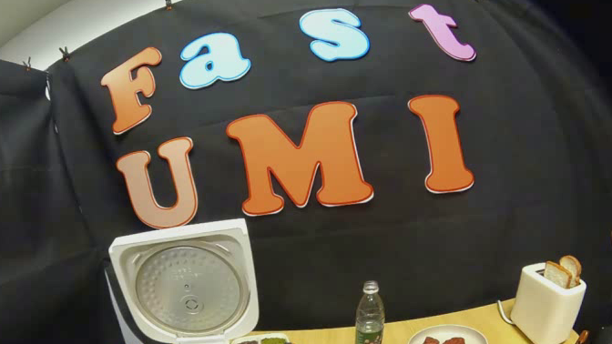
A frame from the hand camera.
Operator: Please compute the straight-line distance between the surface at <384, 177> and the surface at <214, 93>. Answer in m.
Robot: around 0.572 m
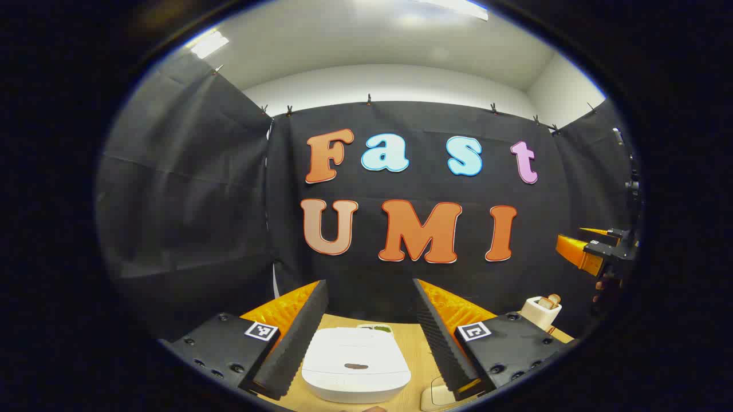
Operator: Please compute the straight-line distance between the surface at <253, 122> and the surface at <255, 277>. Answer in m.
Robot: around 1.100 m
